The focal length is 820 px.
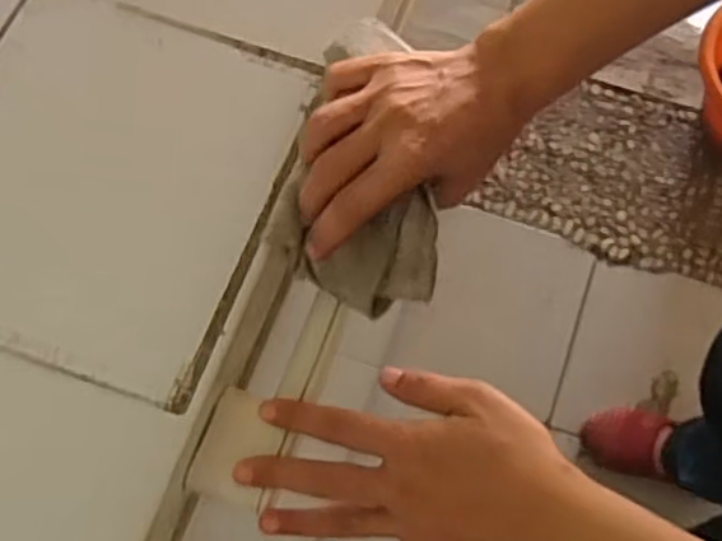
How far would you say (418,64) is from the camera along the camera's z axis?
17.46 inches

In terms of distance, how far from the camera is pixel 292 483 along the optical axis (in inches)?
17.65

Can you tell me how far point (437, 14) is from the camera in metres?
1.421

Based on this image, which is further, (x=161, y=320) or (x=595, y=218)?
(x=595, y=218)

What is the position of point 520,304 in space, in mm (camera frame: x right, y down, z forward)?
(266, 56, 1344)

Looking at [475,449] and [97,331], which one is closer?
[475,449]

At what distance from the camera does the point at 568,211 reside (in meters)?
1.391

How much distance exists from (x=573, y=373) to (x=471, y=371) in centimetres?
16.6

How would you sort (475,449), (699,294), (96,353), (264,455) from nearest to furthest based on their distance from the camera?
(475,449), (264,455), (96,353), (699,294)

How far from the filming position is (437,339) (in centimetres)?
132.2

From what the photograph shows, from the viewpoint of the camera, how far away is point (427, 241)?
0.441m

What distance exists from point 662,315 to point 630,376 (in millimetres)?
117

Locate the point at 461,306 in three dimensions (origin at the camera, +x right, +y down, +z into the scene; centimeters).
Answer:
(16.8, 5.7, 133.7)

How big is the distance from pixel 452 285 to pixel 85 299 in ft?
2.575

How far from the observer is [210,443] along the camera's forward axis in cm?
47.7

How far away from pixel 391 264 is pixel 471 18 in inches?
43.76

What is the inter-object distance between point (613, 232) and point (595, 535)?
107.0 cm

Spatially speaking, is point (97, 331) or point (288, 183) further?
point (97, 331)

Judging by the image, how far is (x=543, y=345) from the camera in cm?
132.5

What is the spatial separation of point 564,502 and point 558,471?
0.017 meters

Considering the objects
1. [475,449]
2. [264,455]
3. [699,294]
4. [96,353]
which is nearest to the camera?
[475,449]

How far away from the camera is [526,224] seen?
1.384 meters

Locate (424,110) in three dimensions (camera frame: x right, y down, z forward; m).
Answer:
(0.034, -0.084, 0.424)
